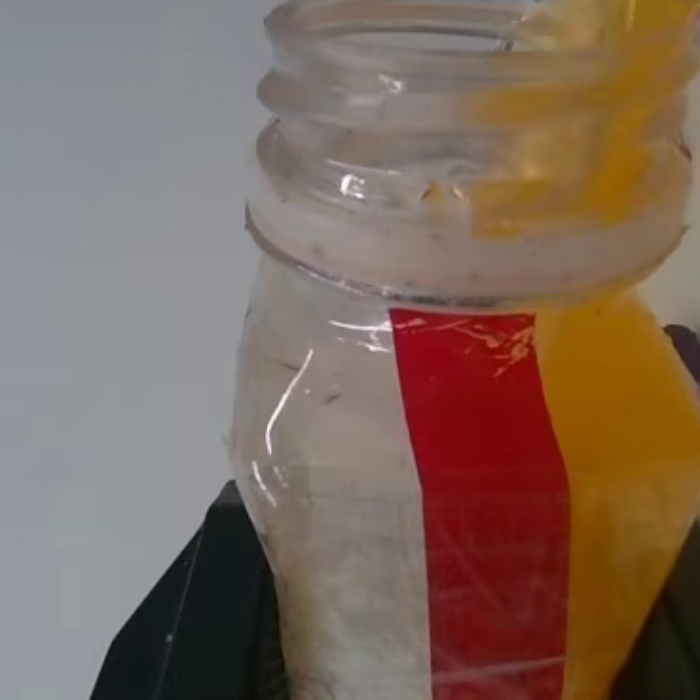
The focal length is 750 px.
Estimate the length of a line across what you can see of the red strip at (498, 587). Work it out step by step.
Physical size ~ 1.1 cm
Edges: (430, 592), (566, 583)
Size in the image = sqrt((566 - 430)**2 + (592 - 583)**2) = 136 px
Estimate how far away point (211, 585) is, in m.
0.07
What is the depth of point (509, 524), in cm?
5.9
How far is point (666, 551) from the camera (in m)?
0.06
